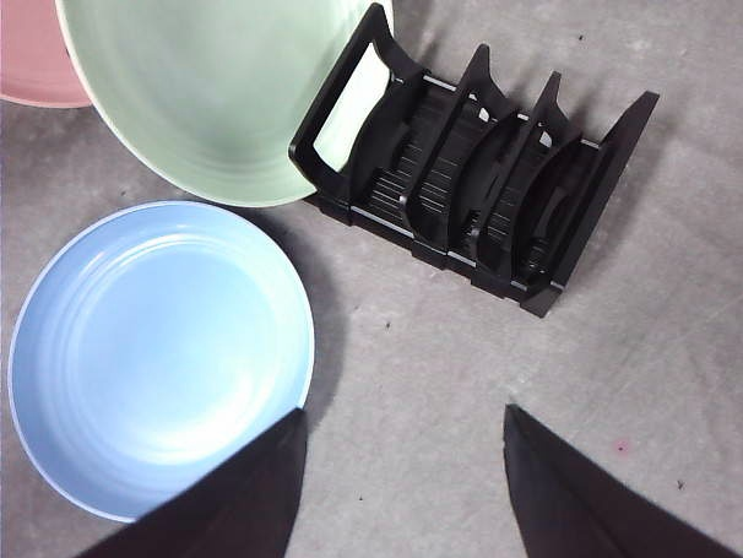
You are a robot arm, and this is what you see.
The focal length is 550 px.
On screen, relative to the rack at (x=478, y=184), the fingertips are lower.
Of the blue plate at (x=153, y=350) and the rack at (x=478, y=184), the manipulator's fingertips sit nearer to the rack.
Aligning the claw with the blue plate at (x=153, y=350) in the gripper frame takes 164 mm to the left and 96 mm down.
